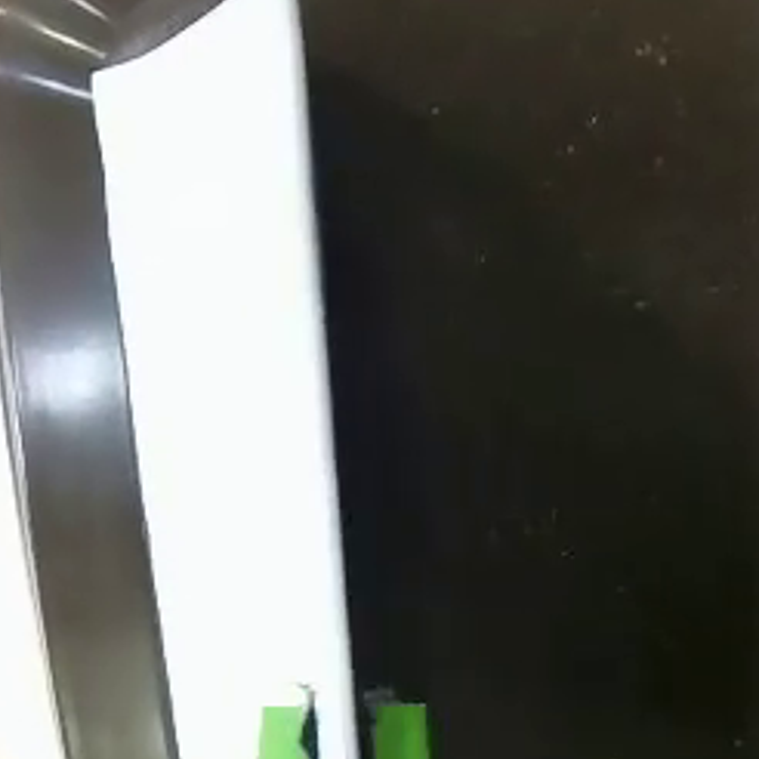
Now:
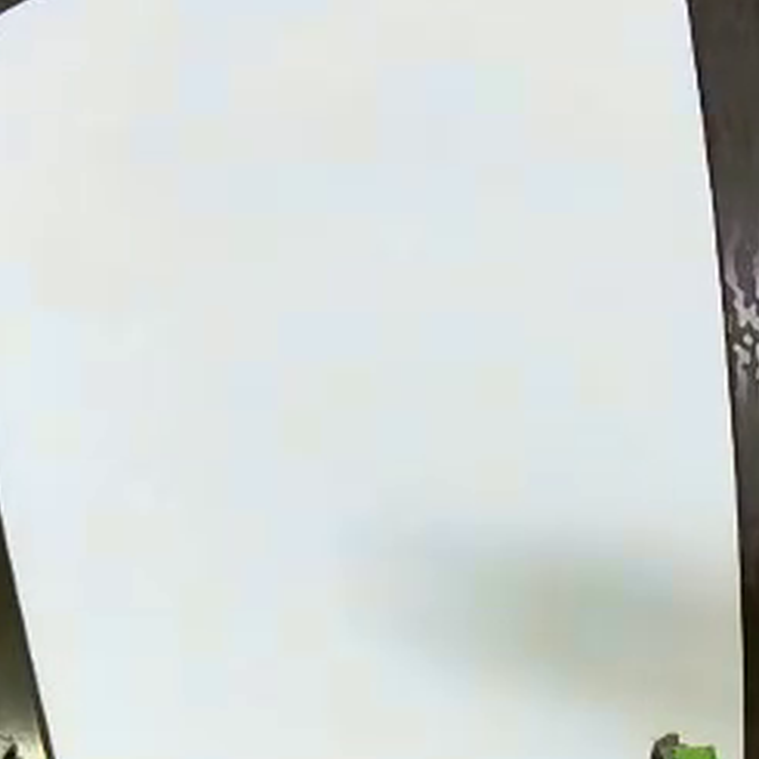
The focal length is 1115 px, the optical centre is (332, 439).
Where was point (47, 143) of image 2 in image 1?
[207, 186]
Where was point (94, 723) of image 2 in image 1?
out of view
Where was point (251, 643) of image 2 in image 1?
hidden
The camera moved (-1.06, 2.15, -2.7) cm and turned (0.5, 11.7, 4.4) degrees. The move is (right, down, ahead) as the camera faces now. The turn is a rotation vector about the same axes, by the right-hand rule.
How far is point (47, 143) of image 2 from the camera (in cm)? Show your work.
Match in image 1: (207, 186)
Lens distortion: too large to triangulate
Estimated depth ~ 24.9 cm
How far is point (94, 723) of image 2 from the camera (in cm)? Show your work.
Match in image 1: out of view, so can't triangulate
Estimated depth ~ 29.6 cm
